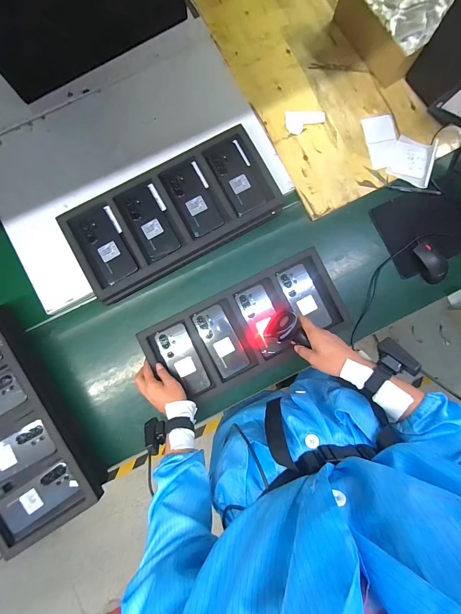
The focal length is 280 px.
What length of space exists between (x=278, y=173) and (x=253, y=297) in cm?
32.9

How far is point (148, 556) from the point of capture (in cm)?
38.1

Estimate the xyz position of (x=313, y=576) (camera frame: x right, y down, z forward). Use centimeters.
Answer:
(6.3, 20.5, 21.2)

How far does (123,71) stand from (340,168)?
613mm

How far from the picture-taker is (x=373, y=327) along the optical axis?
722 mm

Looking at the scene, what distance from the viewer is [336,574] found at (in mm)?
206

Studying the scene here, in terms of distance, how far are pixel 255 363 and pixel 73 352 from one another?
0.46 m

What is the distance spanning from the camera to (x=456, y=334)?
901 millimetres

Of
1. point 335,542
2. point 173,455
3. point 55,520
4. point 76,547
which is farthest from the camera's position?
point 76,547

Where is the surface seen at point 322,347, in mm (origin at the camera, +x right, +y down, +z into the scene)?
(172, 76, 523)

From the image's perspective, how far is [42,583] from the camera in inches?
55.48

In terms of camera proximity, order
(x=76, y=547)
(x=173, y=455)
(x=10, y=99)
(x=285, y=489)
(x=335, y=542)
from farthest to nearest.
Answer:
(x=76, y=547)
(x=10, y=99)
(x=173, y=455)
(x=285, y=489)
(x=335, y=542)

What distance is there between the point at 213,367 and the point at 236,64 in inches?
31.84

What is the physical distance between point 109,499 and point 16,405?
4.112ft

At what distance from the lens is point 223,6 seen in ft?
2.50

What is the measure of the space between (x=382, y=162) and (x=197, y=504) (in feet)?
2.95

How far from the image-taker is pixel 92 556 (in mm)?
1463

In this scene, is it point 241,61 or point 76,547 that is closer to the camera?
point 241,61

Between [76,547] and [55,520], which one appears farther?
[76,547]

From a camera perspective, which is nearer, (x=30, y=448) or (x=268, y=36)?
(x=30, y=448)

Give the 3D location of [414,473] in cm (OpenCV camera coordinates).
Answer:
(20.4, 18.5, 30.9)

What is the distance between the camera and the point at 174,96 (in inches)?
28.64

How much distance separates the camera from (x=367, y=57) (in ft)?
2.41
